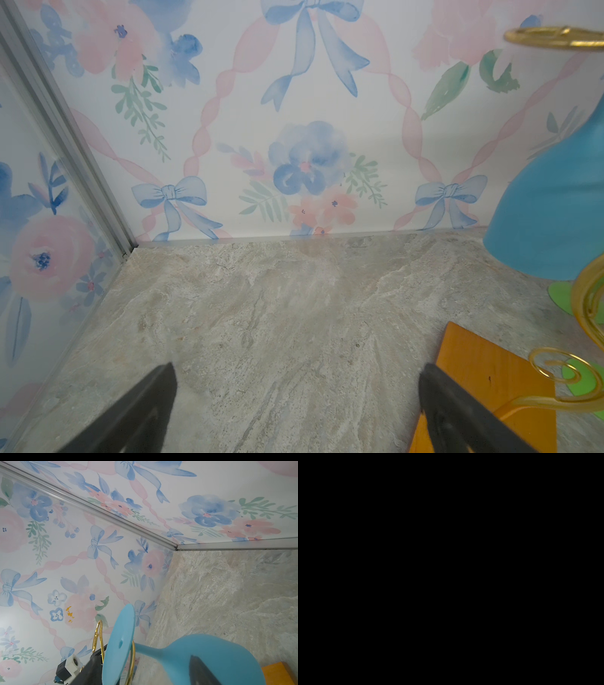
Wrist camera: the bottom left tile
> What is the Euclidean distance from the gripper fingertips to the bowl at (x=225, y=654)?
about 11.9 cm
